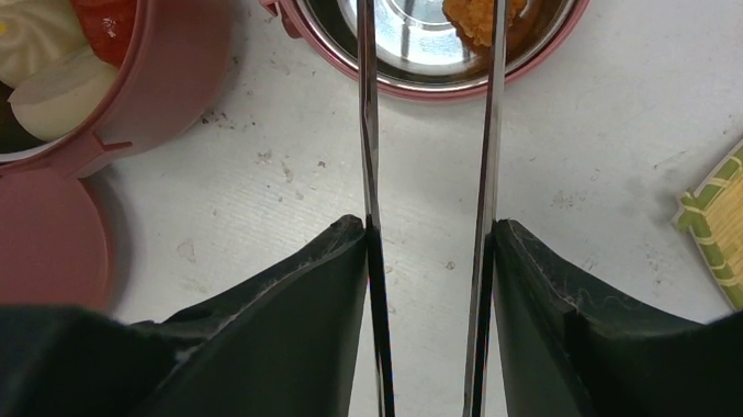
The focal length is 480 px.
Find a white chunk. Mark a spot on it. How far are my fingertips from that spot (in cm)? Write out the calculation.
Where the fingertips would meet: pixel (428, 225), depth ≈ 14.9 cm
White chunk: pixel (58, 97), depth ≈ 19.9 cm
Forward = object depth - fingertip depth = 19.9 - 14.9 = 5.0 cm
Right of the fingertips ≈ -15.7 cm
Down from the fingertips ≈ -4.8 cm
Total distance = sqrt(forward^2 + right^2 + down^2) = sqrt(5.0^2 + (-15.7)^2 + (-4.8)^2) = 17.2 cm
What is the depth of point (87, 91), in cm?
20.1
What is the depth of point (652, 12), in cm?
26.6
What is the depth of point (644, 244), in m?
0.277
